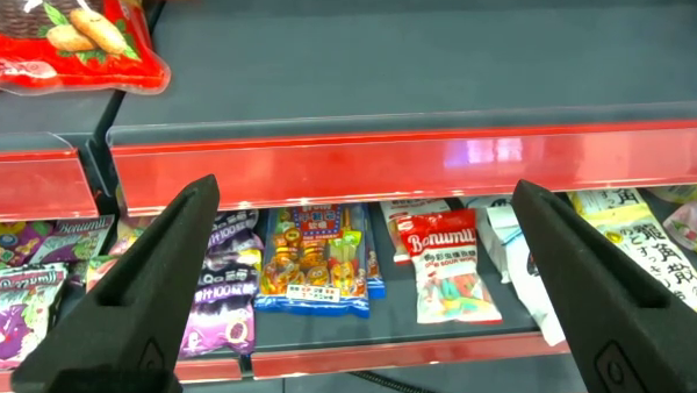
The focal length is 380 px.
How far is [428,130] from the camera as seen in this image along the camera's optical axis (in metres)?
0.22

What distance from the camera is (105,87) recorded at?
0.23m

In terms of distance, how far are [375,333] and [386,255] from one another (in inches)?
3.42

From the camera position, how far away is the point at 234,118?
0.712 ft

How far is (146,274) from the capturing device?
0.269 ft

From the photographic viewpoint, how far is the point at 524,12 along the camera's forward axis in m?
0.30

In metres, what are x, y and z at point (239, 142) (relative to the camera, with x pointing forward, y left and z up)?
(0.209, 0.060, 0.030)

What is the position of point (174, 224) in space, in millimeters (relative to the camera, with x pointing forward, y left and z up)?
(97, 45, -7)

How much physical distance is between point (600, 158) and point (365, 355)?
0.24 metres

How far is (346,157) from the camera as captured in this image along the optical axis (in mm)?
214

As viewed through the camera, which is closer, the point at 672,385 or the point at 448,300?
the point at 672,385

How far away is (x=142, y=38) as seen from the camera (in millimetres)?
236

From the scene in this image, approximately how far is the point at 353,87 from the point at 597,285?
18.1 cm

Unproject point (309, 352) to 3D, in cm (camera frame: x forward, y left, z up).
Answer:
(32.8, 3.4, -13.7)

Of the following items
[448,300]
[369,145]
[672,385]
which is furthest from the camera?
[448,300]

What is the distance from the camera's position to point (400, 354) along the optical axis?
13.88 inches

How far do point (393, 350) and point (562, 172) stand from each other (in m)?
0.21

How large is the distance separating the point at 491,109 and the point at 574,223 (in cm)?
13.7

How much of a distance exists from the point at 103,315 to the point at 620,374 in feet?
0.35

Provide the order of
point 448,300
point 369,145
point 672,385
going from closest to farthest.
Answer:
point 672,385 < point 369,145 < point 448,300

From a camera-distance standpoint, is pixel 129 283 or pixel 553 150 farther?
pixel 553 150

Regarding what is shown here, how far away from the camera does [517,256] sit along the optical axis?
35.4cm

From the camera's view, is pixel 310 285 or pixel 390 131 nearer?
pixel 390 131
